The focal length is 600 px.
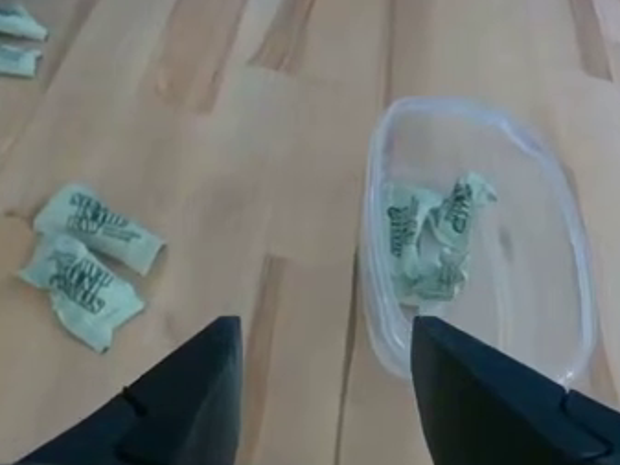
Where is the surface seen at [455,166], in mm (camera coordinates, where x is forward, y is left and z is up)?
(339, -80, 37)

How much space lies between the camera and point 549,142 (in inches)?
14.86

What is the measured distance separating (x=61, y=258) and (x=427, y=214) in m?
0.17

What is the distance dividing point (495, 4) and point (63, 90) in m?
0.32

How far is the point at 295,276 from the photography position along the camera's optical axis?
281 millimetres

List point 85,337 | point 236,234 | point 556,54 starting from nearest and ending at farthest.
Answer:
1. point 85,337
2. point 236,234
3. point 556,54

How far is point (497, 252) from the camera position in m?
0.32

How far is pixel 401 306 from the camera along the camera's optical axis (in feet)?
0.92

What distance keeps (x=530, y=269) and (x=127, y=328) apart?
203 millimetres

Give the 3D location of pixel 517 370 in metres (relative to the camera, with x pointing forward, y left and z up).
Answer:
(0.082, -0.028, -0.019)

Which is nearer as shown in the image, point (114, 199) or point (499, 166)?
point (114, 199)

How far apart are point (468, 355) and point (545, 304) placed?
23.9cm

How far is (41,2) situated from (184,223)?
0.571 ft

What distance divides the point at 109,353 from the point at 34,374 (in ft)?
0.10

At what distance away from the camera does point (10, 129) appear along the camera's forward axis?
0.951 ft

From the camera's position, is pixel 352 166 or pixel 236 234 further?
pixel 352 166

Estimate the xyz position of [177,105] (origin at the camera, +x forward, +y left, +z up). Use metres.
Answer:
(0.324, 0.072, 0.069)

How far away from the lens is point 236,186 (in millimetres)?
303

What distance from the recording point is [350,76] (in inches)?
14.60

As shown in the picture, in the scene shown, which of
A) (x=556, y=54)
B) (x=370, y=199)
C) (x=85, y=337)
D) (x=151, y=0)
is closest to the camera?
(x=85, y=337)

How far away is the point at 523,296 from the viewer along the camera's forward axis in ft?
1.00

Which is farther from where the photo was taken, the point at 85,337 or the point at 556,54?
the point at 556,54

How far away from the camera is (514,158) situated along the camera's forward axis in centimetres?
32.6
